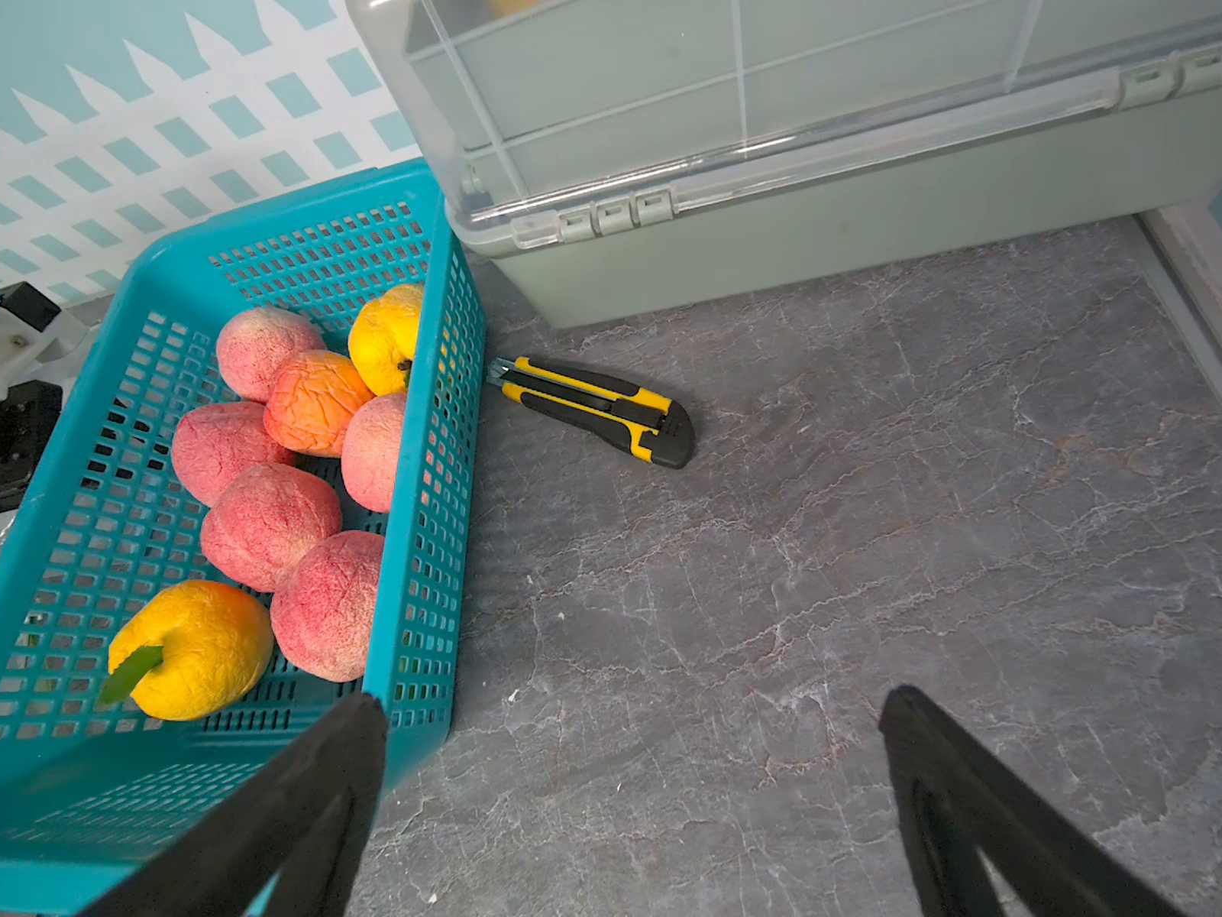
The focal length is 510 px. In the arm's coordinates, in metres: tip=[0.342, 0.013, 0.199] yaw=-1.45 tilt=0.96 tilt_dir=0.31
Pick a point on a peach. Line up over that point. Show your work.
Peach: at (277, 510)
Where the gripper would land: (728, 729)
Offset right in the image ≈ -0.249 m
Offset up in the image ≈ 0.104 m
Image right, in the arm's axes = (cos(yaw), sin(yaw)) = (cos(-1.45), sin(-1.45)) = (0.121, -0.993)
Image up, in the arm's axes = (-sin(yaw), cos(yaw)) = (0.993, 0.121)
Move = offset right * image right + offset up * image up = -0.249 * (0.121, -0.993) + 0.104 * (0.993, 0.121) = (0.073, 0.260) m
Target = tip + move = (0.342, 0.013) + (0.073, 0.260) = (0.415, 0.273) m
Distance to move = sqrt(0.073^2 + 0.260^2) = 0.270 m
Lined up to begin with (within 0.02 m)? 0.270 >= 0.02, so no
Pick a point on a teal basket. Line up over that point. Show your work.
Teal basket: at (53, 788)
Where the gripper would land: (728, 729)
Offset right in the image ≈ -0.347 m
Offset up in the image ≈ -0.030 m
Image right, in the arm's axes = (cos(yaw), sin(yaw)) = (cos(-1.45), sin(-1.45)) = (0.121, -0.993)
Image up, in the arm's axes = (-sin(yaw), cos(yaw)) = (0.993, 0.121)
Move = offset right * image right + offset up * image up = -0.347 * (0.121, -0.993) + (-0.030) * (0.993, 0.121) = (-0.072, 0.341) m
Target = tip + move = (0.342, 0.013) + (-0.072, 0.341) = (0.270, 0.354) m
Distance to move = sqrt((-0.072)^2 + 0.341^2) = 0.349 m
Lined up to begin with (within 0.02 m)? 0.349 >= 0.02, so no
